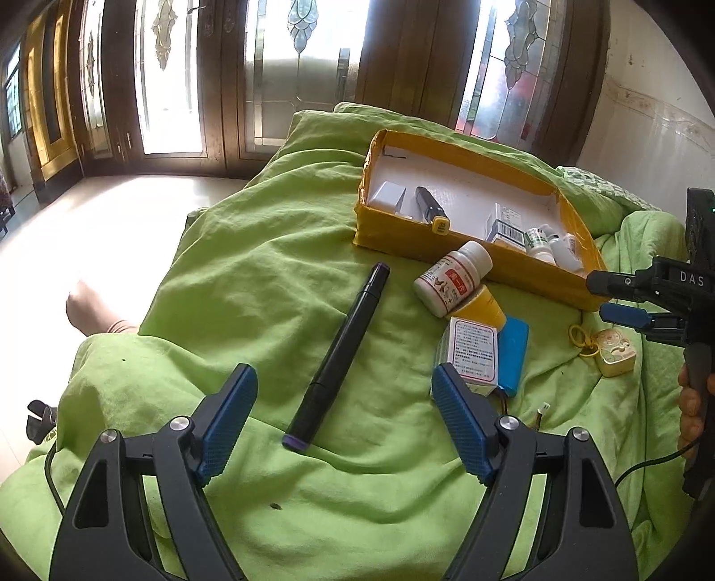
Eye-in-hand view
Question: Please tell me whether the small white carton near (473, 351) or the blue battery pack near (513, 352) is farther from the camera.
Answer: I'd go with the blue battery pack.

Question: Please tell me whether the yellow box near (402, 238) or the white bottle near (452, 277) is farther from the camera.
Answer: I'd go with the yellow box.

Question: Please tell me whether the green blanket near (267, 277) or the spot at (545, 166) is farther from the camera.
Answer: I'd go with the spot at (545, 166).

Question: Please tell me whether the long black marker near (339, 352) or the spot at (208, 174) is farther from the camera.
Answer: I'd go with the spot at (208, 174).

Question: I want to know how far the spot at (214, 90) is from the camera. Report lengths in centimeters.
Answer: The depth is 91.7 centimeters.

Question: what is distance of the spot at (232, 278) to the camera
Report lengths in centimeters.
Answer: 17.3 centimeters, roughly.

